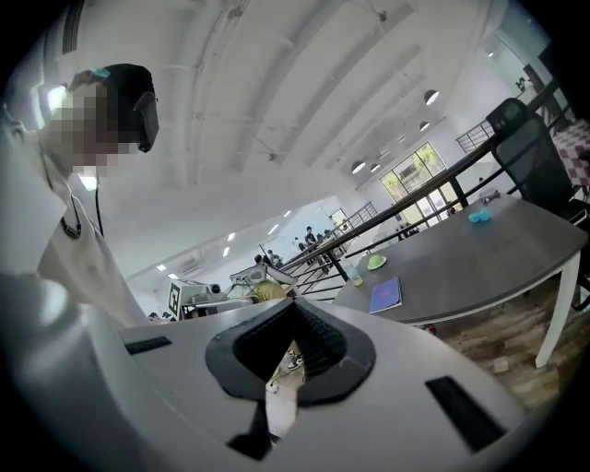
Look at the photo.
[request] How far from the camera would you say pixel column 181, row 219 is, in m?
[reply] 2.103
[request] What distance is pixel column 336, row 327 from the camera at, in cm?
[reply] 6.4
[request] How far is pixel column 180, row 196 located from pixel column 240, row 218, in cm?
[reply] 128.5
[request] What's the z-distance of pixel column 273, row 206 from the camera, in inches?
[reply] 134.9
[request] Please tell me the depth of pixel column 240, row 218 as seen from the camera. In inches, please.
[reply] 110.6
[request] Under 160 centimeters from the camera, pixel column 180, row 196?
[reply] No
